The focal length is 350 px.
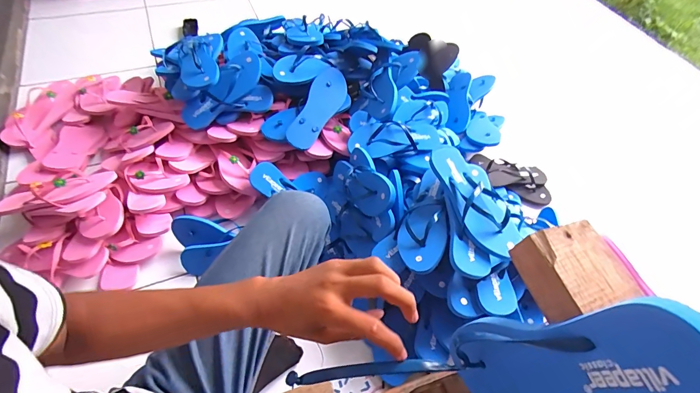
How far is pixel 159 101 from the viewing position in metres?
0.909

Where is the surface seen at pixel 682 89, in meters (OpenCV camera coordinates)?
(1.750, -0.565, 1.870)

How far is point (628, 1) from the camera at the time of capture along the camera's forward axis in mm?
1940

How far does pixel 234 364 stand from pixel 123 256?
1.517 ft

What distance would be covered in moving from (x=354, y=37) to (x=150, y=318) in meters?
0.837

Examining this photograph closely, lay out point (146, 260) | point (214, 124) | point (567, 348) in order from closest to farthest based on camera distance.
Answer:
point (567, 348)
point (146, 260)
point (214, 124)

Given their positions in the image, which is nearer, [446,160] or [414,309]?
[414,309]

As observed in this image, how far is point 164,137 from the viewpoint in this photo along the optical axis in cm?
87.0

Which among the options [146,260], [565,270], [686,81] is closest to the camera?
[565,270]

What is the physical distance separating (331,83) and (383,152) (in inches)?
8.73

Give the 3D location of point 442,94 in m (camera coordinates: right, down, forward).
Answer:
(0.275, -0.304, 1.057)

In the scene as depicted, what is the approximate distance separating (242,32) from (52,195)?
57.5 cm

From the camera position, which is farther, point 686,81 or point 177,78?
point 686,81

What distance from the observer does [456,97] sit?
3.694 ft

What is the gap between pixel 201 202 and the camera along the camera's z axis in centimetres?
84.9

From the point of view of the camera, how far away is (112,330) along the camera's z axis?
0.346 meters

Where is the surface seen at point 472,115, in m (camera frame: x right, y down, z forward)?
(0.378, -0.250, 1.097)

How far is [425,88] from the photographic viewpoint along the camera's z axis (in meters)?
1.022

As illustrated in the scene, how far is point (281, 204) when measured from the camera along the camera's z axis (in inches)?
20.27

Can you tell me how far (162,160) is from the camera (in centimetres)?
83.3

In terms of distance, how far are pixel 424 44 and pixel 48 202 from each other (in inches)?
39.10

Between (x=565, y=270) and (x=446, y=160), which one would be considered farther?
(x=446, y=160)

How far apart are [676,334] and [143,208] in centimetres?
83.9
